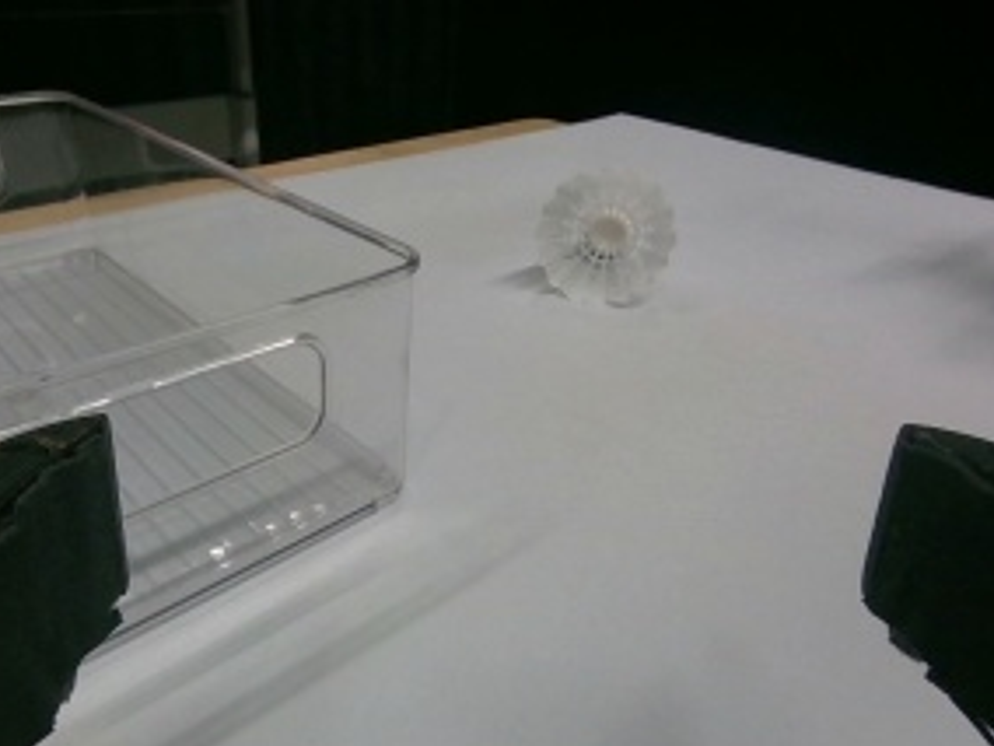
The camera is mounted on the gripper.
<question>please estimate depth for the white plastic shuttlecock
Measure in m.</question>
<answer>0.372m or so.</answer>
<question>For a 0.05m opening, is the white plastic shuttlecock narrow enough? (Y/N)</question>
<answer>N.</answer>
